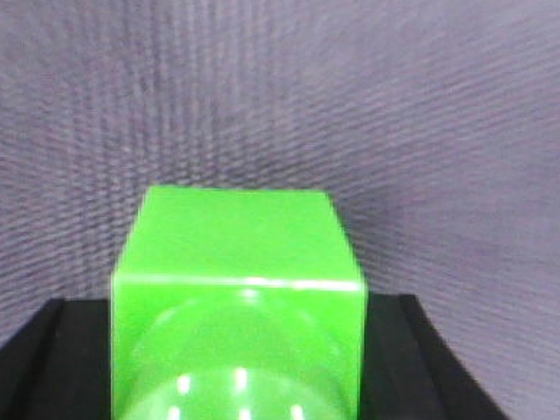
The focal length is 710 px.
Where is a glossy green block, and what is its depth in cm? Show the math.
Position in the image: (241, 291)
Opposite edges: (112, 350), (360, 361)
Size in the image = √((360 − 112)² + (361 − 350)²) = 248 px
Physical size ≈ 3.2 cm
Distance from the camera = focal length × physical size / size in the image = 710 × 3.2 / 248 = 9.2 cm
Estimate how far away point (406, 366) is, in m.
0.093
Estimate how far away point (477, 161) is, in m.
0.138
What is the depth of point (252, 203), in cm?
11.9
